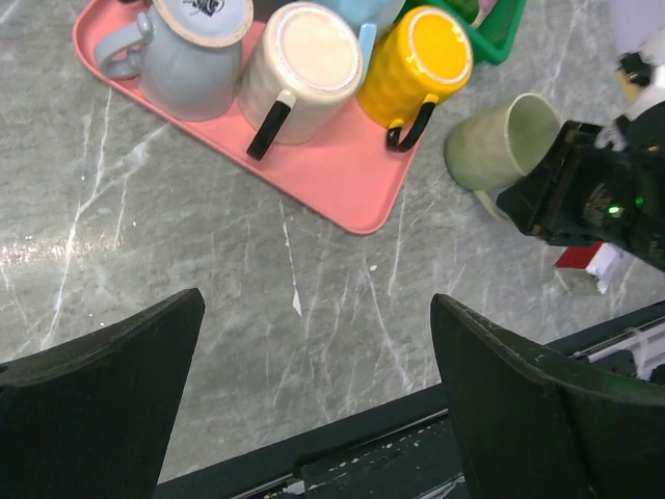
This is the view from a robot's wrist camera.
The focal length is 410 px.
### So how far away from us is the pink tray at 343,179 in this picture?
15.9 inches

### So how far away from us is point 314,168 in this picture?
15.4 inches

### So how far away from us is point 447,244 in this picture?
17.8 inches

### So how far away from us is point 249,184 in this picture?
14.4 inches

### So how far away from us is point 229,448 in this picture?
13.2 inches

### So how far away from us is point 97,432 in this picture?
3.3 inches

